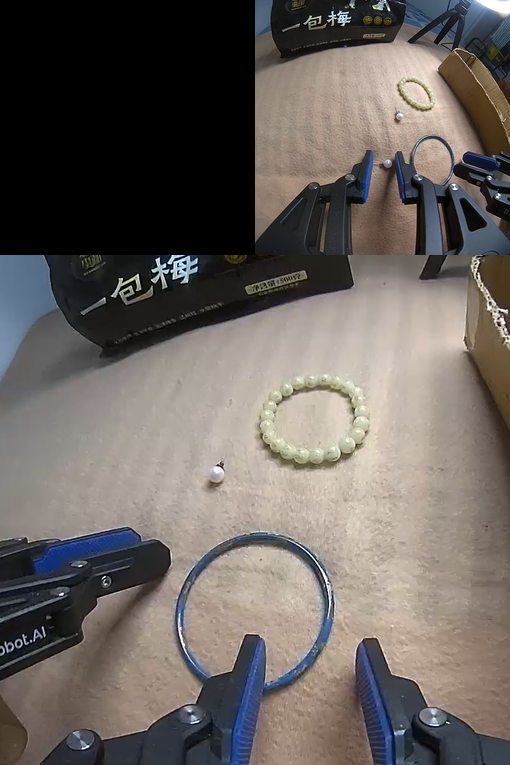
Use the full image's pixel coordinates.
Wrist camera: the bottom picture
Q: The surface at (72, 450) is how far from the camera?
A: ~266mm
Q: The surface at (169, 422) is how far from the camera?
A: ~232mm
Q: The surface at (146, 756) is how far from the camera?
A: ~61mm
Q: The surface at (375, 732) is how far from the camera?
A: ~75mm
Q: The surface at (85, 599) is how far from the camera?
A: ~124mm
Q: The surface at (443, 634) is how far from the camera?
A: ~118mm
